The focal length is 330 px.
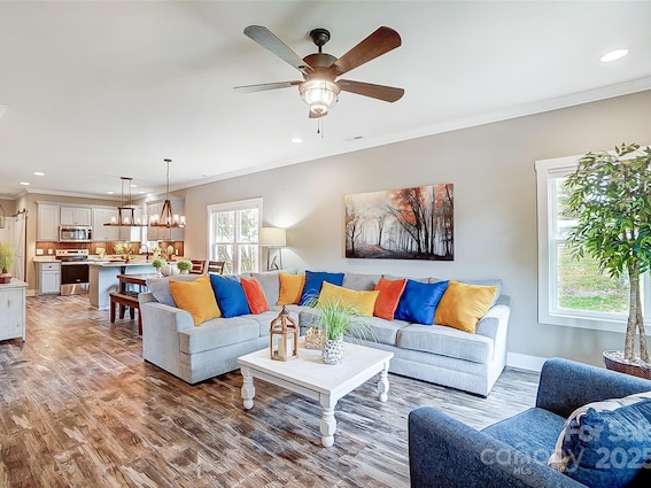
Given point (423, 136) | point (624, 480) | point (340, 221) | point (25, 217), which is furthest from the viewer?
point (25, 217)

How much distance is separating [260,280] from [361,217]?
1.68 metres

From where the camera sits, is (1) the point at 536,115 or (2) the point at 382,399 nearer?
(2) the point at 382,399

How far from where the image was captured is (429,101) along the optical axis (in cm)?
344

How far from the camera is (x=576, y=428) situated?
971mm

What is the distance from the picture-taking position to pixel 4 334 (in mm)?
4246

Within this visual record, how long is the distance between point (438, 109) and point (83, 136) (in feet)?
14.8

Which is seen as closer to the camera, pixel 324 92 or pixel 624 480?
pixel 624 480

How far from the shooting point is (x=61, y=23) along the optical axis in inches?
83.9

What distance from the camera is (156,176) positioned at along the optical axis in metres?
7.06

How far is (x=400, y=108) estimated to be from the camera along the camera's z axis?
3.63 meters

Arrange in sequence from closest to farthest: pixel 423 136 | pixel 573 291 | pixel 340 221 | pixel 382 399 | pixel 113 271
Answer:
pixel 382 399 < pixel 573 291 < pixel 423 136 < pixel 340 221 < pixel 113 271

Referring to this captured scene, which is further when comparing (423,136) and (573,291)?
(423,136)

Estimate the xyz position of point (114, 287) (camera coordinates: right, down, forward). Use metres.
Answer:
(-4.30, 0.89, 6.66)

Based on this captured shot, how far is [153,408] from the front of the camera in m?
2.65

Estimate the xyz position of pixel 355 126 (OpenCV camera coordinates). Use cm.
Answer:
(37, -147, 421)

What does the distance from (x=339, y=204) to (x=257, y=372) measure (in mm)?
3116

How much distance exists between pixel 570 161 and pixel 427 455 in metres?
3.34

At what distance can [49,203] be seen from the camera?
8.55m

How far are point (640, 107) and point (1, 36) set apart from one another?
5167 millimetres

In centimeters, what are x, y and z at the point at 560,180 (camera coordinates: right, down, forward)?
(237, -64, 344)

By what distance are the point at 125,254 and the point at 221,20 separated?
25.7 feet

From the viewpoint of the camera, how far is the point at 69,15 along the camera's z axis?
6.76 feet
